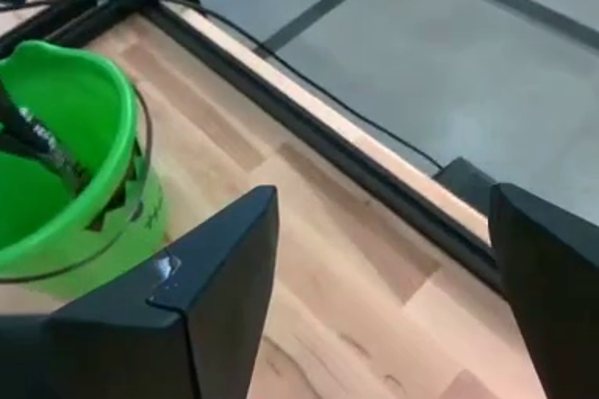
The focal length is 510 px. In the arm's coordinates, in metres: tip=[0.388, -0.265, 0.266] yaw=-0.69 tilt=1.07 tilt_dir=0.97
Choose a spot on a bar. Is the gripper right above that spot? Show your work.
Bar: pixel (49, 144)
Going straight down, the gripper lands: below the picture
Offset right in the picture ≈ -0.236 m
Offset up in the picture ≈ 0.152 m
Picture right, in the arm's axes = (cos(yaw), sin(yaw)) = (cos(-0.69), sin(-0.69)) = (0.771, -0.637)
Picture up, in the arm's axes = (-sin(yaw), cos(yaw)) = (0.637, 0.771)
Move = offset right · picture right + offset up · picture up = -0.236 · (0.771, -0.637) + 0.152 · (0.637, 0.771) = (-0.085, 0.268) m
New position = tip + move = (0.388, -0.265) + (-0.085, 0.268) = (0.303, 0.003) m
Distance to move = √((-0.085)² + 0.268²) = 0.281 m
Lined up (within 0.02 m)? 0.281 ≥ 0.02, so no
